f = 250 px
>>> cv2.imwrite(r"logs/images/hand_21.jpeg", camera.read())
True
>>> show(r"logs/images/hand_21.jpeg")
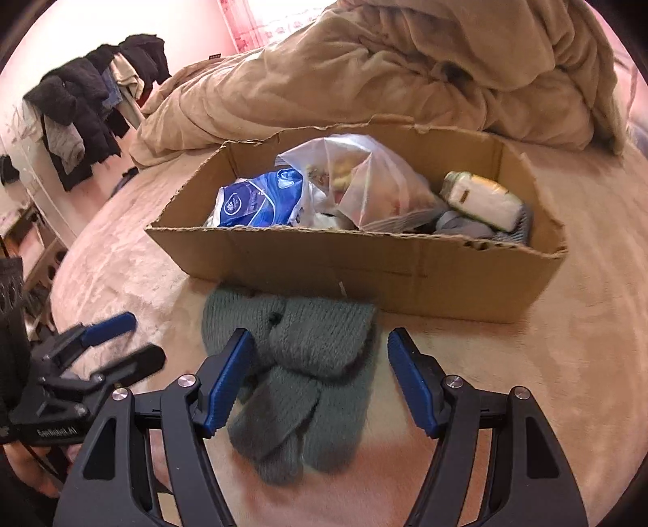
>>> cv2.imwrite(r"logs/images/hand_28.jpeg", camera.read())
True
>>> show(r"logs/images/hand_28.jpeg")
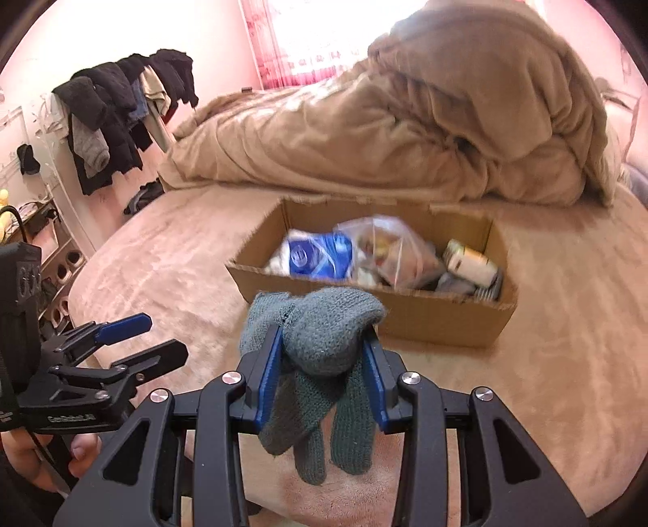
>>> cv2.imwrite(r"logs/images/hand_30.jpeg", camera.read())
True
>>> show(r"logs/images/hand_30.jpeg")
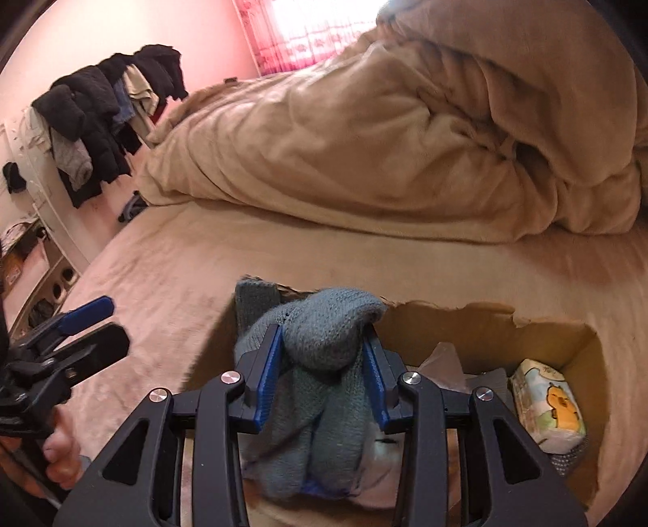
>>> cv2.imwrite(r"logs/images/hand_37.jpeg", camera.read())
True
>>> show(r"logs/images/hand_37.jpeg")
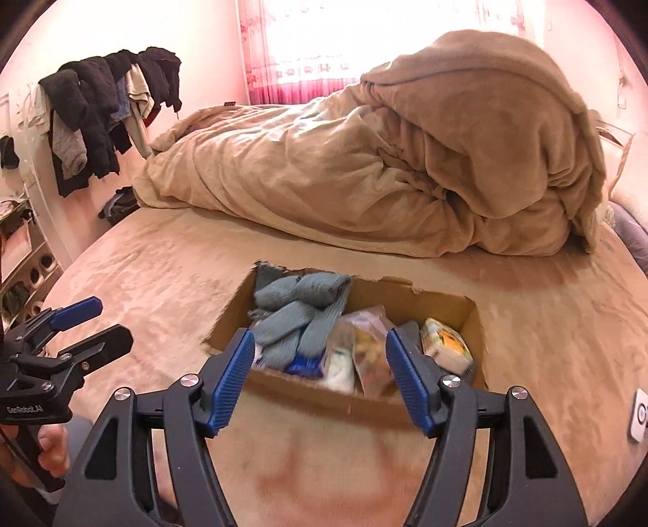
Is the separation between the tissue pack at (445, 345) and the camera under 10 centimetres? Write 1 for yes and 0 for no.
0
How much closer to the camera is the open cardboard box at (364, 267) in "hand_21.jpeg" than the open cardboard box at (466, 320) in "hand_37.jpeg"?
12.9 centimetres.
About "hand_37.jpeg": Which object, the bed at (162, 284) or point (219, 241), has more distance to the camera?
Point (219, 241).
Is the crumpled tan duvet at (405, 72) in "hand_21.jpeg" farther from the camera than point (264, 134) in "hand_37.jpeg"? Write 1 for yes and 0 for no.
0
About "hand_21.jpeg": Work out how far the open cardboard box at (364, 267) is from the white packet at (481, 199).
Approximately 8.3 centimetres.
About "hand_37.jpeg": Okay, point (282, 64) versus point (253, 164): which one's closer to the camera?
Point (253, 164).
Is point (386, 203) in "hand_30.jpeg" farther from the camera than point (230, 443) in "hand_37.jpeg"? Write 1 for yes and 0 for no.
1
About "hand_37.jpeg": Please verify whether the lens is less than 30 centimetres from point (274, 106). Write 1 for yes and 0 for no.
0
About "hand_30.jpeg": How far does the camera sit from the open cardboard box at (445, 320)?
Approximately 12.4 centimetres.
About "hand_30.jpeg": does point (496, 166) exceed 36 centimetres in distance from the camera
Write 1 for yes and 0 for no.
0
